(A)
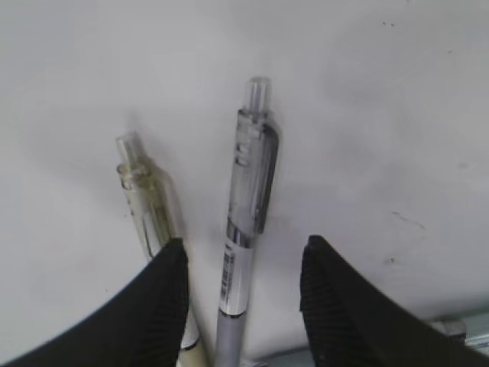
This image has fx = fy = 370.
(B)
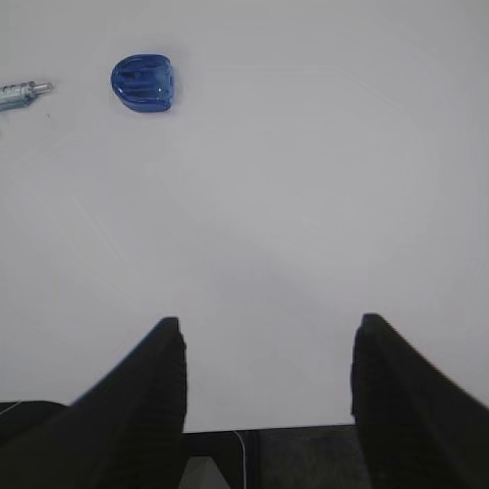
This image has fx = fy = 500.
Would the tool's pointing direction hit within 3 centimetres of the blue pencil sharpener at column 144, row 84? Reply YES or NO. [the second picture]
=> NO.
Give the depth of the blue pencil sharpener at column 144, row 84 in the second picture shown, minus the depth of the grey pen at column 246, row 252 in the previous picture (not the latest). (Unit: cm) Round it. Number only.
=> 19
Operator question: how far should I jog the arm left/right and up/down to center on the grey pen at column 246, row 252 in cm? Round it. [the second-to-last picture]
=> right by 0, down by 2
